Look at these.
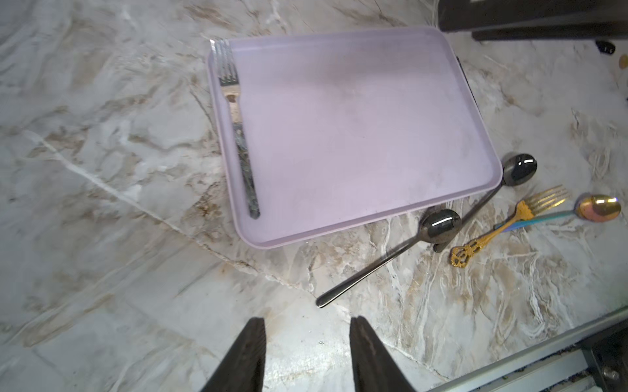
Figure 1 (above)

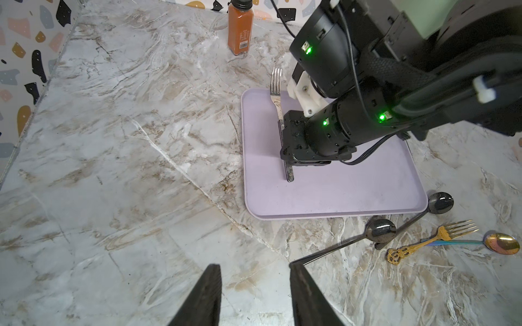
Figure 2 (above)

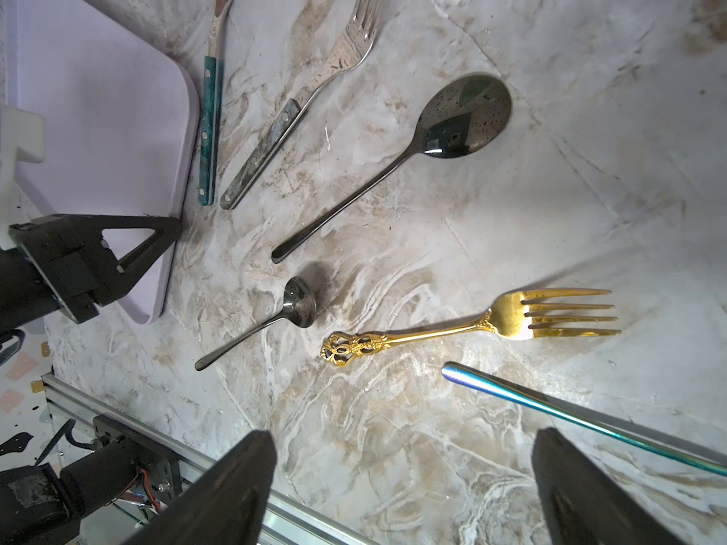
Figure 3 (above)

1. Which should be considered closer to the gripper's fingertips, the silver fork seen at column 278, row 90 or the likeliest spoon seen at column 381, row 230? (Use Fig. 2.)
likeliest spoon
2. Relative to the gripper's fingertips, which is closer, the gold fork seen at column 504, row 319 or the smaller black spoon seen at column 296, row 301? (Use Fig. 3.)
gold fork
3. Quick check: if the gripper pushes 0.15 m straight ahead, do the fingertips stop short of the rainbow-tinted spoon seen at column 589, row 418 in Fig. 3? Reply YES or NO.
NO
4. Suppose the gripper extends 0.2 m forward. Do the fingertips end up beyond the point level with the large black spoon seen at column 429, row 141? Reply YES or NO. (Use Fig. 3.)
YES
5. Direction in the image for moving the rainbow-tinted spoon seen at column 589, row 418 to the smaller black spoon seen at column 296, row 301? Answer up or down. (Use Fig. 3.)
up
